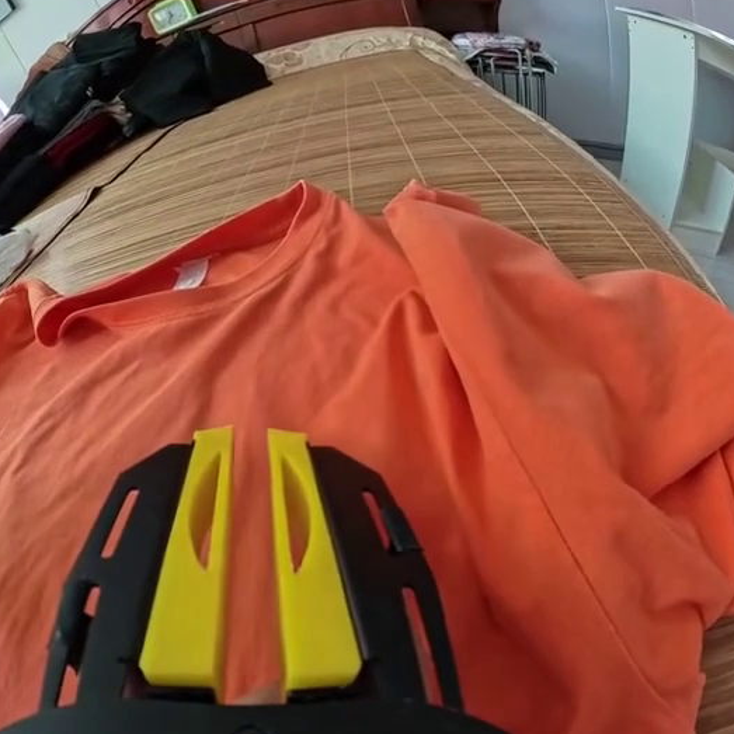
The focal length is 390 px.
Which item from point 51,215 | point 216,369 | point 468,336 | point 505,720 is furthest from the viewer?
point 51,215

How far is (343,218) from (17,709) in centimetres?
40.2

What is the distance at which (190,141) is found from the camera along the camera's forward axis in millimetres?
816

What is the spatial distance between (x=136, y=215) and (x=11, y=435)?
0.41 m

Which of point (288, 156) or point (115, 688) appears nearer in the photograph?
point (115, 688)

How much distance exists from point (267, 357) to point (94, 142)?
154.7 cm

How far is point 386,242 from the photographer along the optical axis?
0.963 ft

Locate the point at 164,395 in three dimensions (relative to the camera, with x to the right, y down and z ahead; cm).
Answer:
(-12.9, 1.4, 23.1)

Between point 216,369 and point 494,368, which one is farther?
point 216,369

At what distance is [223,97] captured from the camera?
1.19 metres

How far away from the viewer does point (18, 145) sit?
90.5 centimetres

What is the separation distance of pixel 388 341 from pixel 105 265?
390 mm

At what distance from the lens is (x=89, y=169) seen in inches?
39.75

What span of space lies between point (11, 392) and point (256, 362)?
10.02 inches

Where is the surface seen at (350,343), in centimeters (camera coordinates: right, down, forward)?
(-1.0, -1.5, 24.1)

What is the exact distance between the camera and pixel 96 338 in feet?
0.95

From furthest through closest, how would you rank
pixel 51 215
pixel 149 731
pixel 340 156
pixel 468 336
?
pixel 51 215, pixel 340 156, pixel 468 336, pixel 149 731

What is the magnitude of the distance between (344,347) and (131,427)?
0.14m

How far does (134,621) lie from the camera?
50mm

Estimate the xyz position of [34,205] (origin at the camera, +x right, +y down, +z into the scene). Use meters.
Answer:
(-1.036, -0.613, 0.959)

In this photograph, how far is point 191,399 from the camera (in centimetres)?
22.6

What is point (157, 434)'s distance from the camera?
0.21m

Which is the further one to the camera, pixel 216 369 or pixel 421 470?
pixel 216 369
